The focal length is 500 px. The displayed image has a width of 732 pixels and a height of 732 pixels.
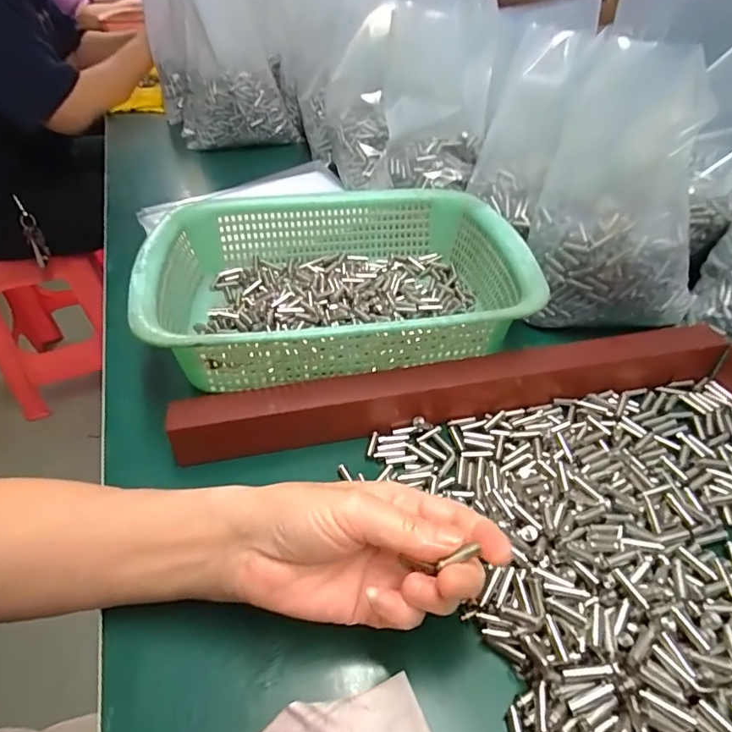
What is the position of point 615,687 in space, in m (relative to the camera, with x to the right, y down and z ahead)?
(0.107, 0.138, 0.216)

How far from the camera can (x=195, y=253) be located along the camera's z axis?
458mm

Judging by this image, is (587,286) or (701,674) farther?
(587,286)

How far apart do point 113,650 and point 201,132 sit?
2.440 ft

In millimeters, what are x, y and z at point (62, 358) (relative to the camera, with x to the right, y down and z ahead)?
(-821, -22, 1347)

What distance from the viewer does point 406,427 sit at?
35.4 centimetres

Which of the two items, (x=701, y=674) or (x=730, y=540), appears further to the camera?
(x=730, y=540)

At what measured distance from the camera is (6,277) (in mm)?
1169

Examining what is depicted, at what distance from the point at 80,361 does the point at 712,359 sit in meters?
1.441

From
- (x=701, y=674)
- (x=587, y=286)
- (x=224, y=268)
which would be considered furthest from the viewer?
(x=224, y=268)

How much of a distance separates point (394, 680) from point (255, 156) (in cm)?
79.3

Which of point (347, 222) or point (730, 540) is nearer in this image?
point (730, 540)

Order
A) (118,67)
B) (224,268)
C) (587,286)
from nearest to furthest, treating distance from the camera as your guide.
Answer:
(587,286)
(224,268)
(118,67)

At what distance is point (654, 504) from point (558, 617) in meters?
0.105

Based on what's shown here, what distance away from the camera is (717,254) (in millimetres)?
421

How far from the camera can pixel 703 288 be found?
43.5 cm

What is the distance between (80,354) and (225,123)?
904mm

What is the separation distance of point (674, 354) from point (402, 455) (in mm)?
215

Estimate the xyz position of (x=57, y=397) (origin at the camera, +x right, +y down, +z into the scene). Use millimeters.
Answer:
(-872, 87, 1409)

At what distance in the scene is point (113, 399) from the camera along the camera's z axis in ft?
1.266

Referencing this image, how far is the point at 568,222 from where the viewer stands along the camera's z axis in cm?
38.3

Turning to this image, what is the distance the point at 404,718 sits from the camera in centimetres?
22.6

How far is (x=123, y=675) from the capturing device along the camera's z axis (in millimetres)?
242
